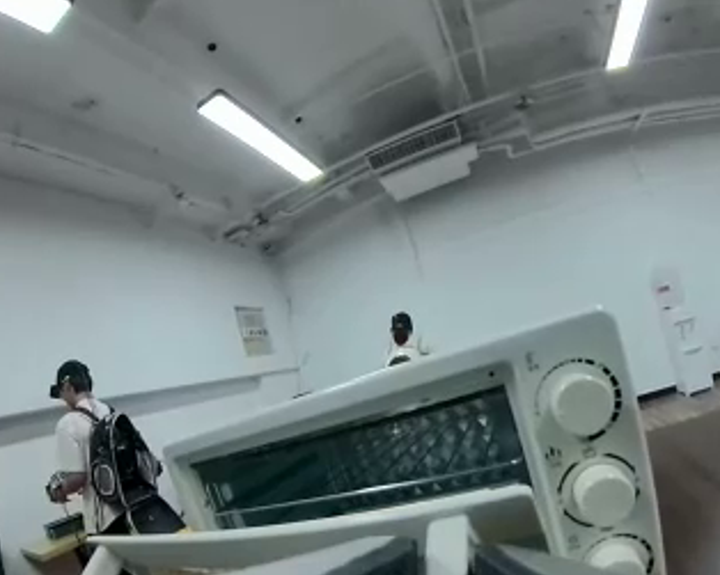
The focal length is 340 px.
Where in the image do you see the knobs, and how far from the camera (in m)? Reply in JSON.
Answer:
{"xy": [576, 399], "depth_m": 0.161}

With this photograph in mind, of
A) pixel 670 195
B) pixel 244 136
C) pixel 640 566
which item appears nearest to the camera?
pixel 640 566

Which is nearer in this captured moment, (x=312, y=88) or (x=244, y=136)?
(x=244, y=136)

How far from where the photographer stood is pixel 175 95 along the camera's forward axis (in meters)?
2.392

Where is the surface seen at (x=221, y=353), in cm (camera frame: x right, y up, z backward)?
(-134.9, -59.2, -332.5)

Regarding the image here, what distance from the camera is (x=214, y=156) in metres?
3.145

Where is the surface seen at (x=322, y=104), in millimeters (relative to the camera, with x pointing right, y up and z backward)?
(-378, 1631, -3115)

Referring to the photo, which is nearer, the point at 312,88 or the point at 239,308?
the point at 312,88

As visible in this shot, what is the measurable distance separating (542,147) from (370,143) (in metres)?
1.772

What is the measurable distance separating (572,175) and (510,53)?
53.52 inches

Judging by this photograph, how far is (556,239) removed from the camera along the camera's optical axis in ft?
10.554

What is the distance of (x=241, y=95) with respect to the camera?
2641mm

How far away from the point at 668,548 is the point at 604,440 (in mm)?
237

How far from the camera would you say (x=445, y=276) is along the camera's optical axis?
3679 mm

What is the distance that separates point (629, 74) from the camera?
276.4cm

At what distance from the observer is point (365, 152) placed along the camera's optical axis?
3197 millimetres

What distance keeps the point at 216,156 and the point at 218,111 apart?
1115 millimetres

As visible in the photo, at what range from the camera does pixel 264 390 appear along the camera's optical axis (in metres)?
3.644
